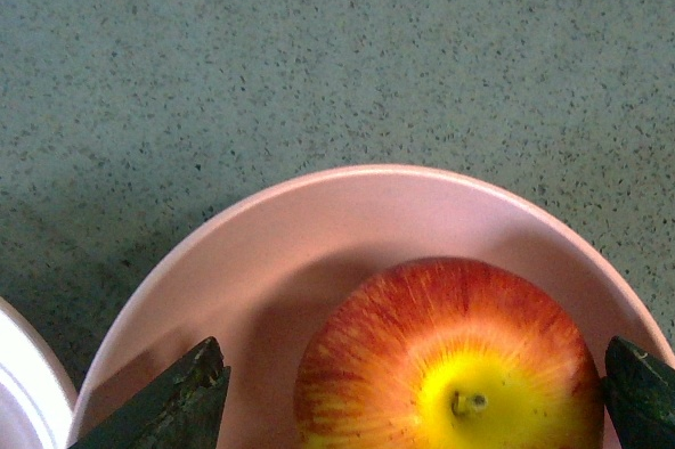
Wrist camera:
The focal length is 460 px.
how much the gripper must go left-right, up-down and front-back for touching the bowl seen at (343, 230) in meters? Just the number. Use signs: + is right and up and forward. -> (-0.015, 0.010, 0.035)
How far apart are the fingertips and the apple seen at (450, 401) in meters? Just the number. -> 0.019
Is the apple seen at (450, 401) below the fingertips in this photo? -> yes
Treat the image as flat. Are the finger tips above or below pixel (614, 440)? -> above
